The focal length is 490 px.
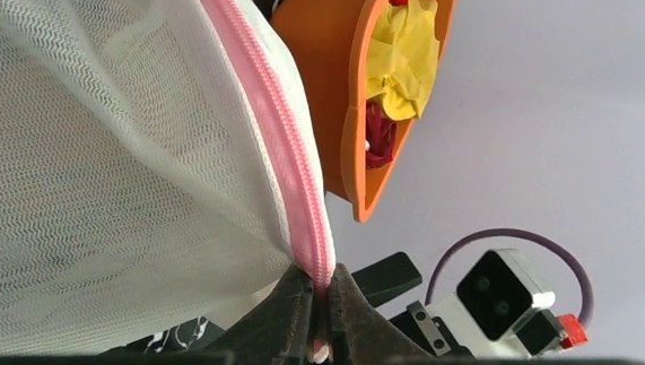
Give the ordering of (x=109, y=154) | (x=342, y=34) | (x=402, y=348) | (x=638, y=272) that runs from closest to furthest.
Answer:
(x=402, y=348), (x=109, y=154), (x=342, y=34), (x=638, y=272)

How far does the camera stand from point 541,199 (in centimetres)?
74.8

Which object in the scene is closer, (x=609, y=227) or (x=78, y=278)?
(x=78, y=278)

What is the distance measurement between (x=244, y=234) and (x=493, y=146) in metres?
0.713

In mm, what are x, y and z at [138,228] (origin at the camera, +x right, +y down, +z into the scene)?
(-56, 14, 150)

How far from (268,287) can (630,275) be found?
73.0 cm

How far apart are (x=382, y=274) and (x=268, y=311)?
19.1 cm

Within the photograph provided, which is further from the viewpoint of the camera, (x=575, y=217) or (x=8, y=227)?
(x=575, y=217)

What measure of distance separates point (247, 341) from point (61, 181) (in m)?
0.096

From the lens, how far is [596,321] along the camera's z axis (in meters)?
0.694

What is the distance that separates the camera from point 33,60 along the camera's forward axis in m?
0.143

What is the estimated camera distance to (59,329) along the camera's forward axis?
0.513ft

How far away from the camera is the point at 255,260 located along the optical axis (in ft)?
0.461

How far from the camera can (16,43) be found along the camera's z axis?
0.143 m

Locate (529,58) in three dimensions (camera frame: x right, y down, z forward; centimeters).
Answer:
(33.4, -20.0, 79.6)

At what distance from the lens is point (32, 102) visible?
0.145 m

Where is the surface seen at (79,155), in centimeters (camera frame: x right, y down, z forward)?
(-7.2, -0.8, 14.6)

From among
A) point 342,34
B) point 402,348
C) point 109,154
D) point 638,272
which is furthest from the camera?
point 638,272

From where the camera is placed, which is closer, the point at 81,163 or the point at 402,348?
the point at 402,348

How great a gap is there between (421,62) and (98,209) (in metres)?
0.529

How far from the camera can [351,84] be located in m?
0.399

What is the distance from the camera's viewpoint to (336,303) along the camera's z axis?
0.106 m

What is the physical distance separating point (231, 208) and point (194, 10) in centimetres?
4.9
